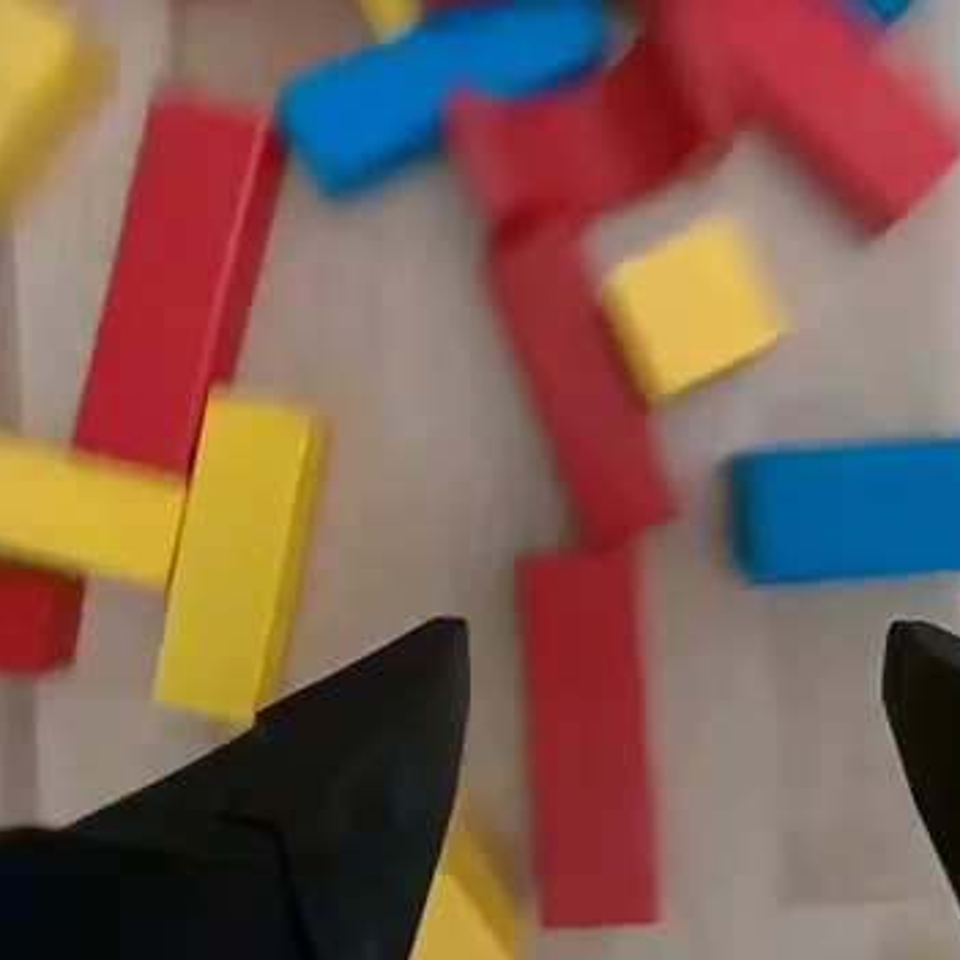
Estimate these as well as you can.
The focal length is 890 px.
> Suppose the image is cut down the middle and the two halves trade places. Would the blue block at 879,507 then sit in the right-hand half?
no
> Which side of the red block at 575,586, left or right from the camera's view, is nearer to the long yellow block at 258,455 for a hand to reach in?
left
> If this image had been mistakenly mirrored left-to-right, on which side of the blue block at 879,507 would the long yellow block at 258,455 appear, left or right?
right
